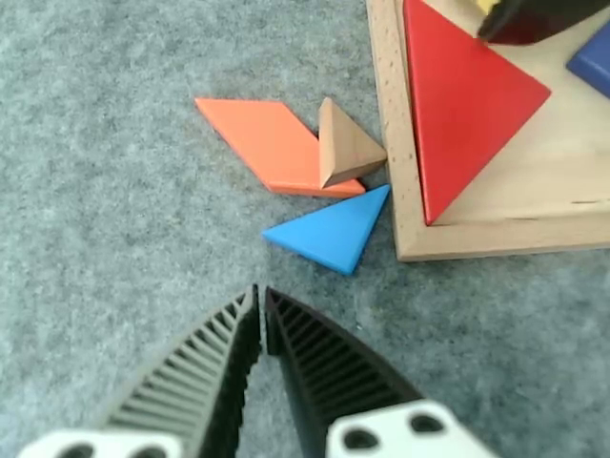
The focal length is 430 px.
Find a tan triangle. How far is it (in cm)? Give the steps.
Location: (343, 149)
Opposite edges: (319, 143), (376, 142)
Span in the image = sqrt((376 - 319)**2 + (143 - 142)**2) = 57 px
Actual span ~ 2.0 cm
Depth = focal length * actual span / span in the image = 430 * 2.0 / 57 = 15.1 cm
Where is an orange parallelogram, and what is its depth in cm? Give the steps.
Location: (272, 143)
Opposite edges: (252, 171), (302, 123)
Span in the image = sqrt((302 - 252)**2 + (171 - 123)**2) = 69 px
Actual span ~ 2.6 cm
Depth = focal length * actual span / span in the image = 430 * 2.6 / 69 = 16.2 cm
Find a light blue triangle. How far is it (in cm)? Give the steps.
Location: (334, 233)
Opposite edges: (324, 207), (349, 274)
Span in the image = sqrt((349 - 324)**2 + (274 - 207)**2) = 72 px
Actual span ~ 2.5 cm
Depth = focal length * actual span / span in the image = 430 * 2.5 / 72 = 14.9 cm
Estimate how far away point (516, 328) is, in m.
0.144
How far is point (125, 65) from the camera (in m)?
0.184
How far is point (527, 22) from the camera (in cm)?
11.5
